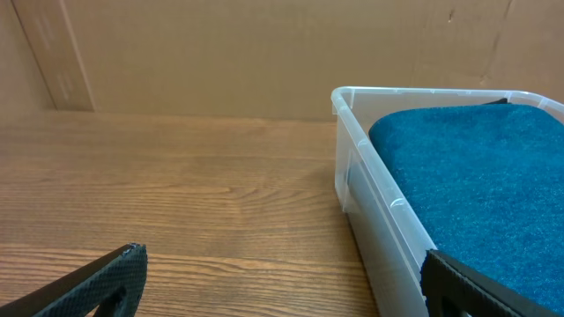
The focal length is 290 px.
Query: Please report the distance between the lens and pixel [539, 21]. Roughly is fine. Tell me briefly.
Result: Somewhere near 523 millimetres.
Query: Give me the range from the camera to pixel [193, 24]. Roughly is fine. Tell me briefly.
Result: 537 millimetres from the camera.
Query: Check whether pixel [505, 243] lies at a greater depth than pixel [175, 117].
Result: no
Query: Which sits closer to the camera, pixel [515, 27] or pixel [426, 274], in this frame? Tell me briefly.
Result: pixel [426, 274]
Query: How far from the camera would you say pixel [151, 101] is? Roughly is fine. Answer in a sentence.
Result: It's roughly 618 millimetres from the lens.
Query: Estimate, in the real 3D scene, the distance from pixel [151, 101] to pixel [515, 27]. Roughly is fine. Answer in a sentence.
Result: It's about 735 millimetres.
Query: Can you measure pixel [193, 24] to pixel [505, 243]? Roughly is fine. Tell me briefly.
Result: Just about 565 millimetres.
